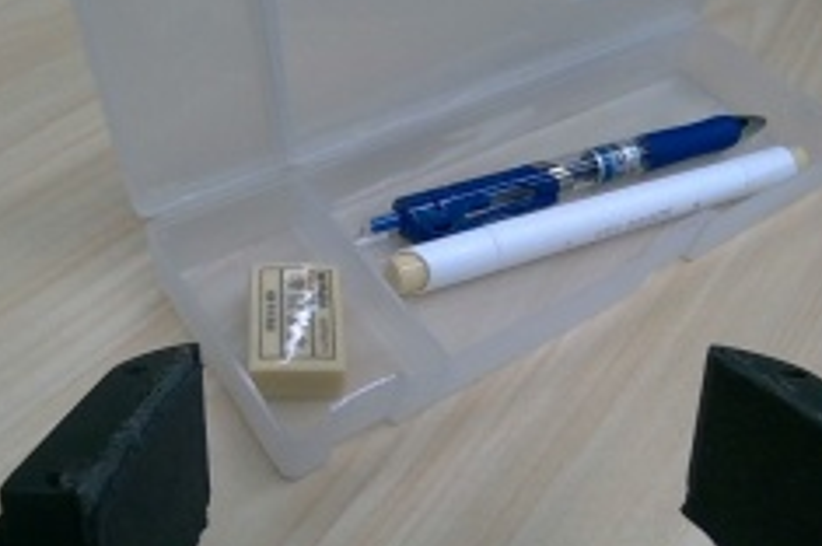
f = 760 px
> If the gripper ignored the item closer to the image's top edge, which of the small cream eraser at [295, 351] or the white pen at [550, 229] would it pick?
the small cream eraser
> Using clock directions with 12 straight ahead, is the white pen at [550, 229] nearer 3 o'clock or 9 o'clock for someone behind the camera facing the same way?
3 o'clock
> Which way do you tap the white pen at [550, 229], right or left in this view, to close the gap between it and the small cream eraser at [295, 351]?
left
